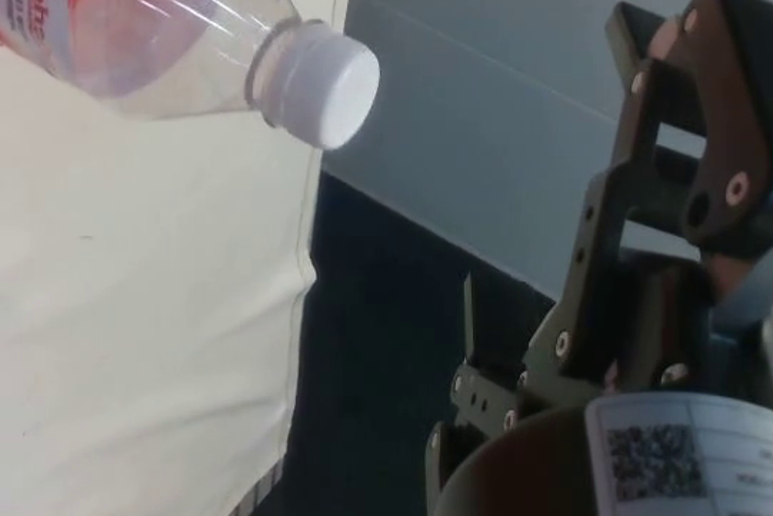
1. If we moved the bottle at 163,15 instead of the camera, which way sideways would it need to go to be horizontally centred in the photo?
right
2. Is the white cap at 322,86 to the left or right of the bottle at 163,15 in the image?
right
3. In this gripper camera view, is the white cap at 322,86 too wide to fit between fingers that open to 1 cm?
yes
